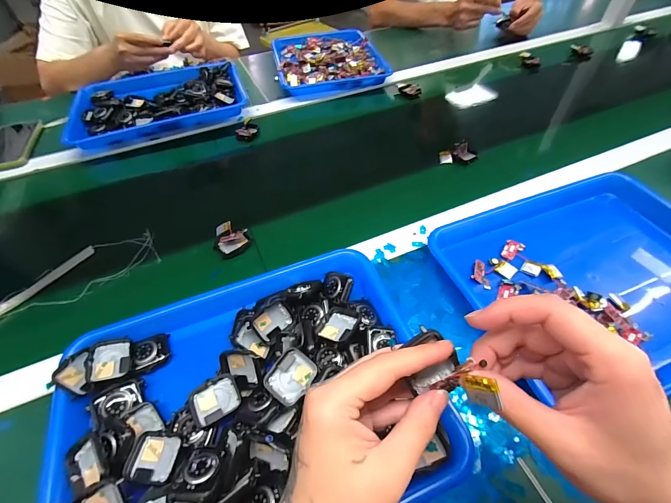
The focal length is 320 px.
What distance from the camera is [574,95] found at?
101.4 centimetres

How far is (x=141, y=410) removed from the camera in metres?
0.298

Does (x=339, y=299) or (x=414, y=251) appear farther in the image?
(x=414, y=251)

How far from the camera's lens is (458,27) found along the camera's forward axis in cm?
85.9

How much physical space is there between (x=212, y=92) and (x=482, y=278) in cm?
59.8

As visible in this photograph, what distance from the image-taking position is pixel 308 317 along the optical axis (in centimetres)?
34.4

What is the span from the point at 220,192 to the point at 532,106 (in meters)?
1.299

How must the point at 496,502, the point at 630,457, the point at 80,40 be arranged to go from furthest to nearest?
the point at 80,40, the point at 496,502, the point at 630,457

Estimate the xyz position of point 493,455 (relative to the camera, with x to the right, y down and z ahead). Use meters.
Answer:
(0.139, 0.179, 0.283)

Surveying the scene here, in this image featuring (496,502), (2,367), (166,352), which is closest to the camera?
(496,502)

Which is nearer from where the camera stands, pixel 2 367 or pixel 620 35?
pixel 2 367

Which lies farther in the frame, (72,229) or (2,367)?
(72,229)

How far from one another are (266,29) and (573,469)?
2607 millimetres

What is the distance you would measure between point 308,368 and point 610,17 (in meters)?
1.220

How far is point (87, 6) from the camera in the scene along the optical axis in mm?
742

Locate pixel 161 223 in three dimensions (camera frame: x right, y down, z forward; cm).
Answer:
(-50.2, -8.2, 93.3)

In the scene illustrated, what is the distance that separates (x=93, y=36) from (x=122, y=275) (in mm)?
719

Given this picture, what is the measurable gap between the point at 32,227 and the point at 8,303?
44.6 centimetres

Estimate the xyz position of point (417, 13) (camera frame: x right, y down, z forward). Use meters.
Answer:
(0.227, -0.658, 0.893)

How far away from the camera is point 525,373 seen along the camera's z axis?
222 millimetres

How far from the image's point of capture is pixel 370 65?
0.749 meters

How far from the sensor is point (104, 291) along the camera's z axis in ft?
1.361

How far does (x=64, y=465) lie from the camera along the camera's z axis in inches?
10.53
